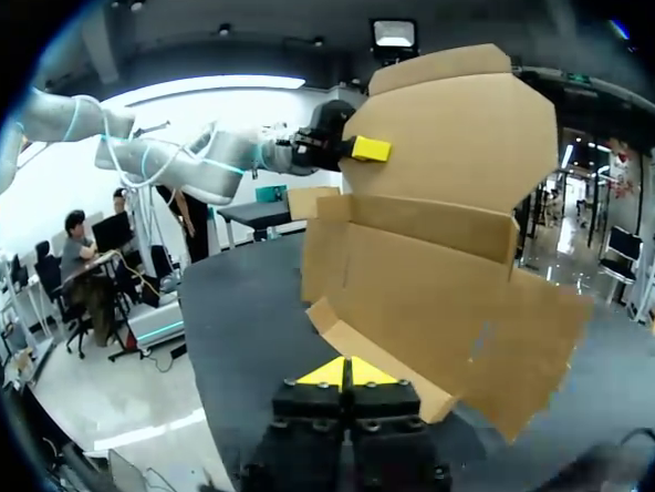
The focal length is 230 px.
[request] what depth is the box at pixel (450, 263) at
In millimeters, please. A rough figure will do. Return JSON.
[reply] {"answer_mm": 193}
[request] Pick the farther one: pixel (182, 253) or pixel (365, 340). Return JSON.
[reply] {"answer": "pixel (182, 253)"}
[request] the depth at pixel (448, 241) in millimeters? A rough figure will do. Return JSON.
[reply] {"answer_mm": 197}
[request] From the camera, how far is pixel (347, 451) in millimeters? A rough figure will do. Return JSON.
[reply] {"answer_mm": 140}
